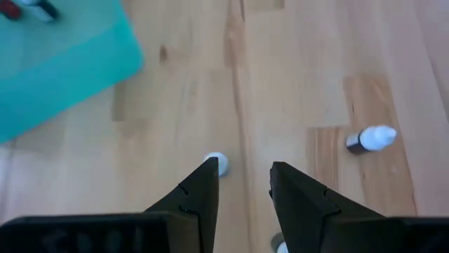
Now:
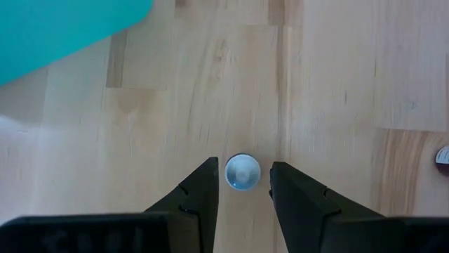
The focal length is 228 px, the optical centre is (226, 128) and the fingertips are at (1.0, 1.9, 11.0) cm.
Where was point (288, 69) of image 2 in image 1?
[242, 96]
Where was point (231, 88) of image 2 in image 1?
[204, 113]
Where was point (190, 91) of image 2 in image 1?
[175, 117]
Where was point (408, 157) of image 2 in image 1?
[329, 145]
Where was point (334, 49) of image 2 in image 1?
[272, 80]
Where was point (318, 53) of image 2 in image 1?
[261, 83]
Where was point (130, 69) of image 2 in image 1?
[130, 107]
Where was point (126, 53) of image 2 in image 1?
[126, 96]
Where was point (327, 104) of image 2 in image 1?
[271, 116]
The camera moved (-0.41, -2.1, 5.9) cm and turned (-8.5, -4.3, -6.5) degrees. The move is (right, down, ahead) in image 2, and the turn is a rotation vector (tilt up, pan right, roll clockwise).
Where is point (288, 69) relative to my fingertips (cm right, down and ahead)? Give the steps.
Same point in image 1: (242, 96)
Lens distortion: small
With the camera's turn undone = (242, 96) rotated by (8.5, 4.3, 6.5) degrees = (266, 63)
Shift in x = 266 - 288 = -22 px
Pixels from centre = 266 - 226 = 40 px
Depth = (focal length * move right - pixels from centre * move ahead) / shift = (228 * (-0.41) - 40 * 5.9) / (-22) = (-93.48 - 236) / (-22) = -329.48 / (-22) = 15.0 cm
Right of the camera = (x - centre x) * depth / focal length = (288 - 226) * 15.0 / 228 = 4.1 cm
Down from the camera = (y - centre y) * depth / focal length = (69 - 128) * 15.0 / 228 = -3.9 cm
Offset = (right, down, depth) - fingertips = (4.1, -3.9, 15.0) - (1.0, 1.9, 11.0) = (3.1, -5.8, 4.0) cm
Between the fingers? no
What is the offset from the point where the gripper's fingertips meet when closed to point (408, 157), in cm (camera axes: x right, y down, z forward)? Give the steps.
Same point in image 1: (329, 145)
Lens distortion: small
With the camera's turn undone = (329, 145) rotated by (8.5, 4.3, 6.5) degrees = (349, 124)
Shift in x = 349 - 408 = -59 px
Pixels from centre = 349 - 226 = 123 px
Depth = (focal length * move right - pixels from centre * move ahead) / shift = (228 * (-0.41) - 123 * 5.9) / (-59) = (-93.48 - 725.7) / (-59) = -819.18 / (-59) = 13.9 cm
Right of the camera ≈ 11.3 cm
Down from the camera ≈ 1.8 cm
Offset = (right, down, depth) - fingertips = (11.3, 1.8, 13.9) - (1.0, 1.9, 11.0) = (10.3, -0.1, 2.9) cm
Between the fingers? no
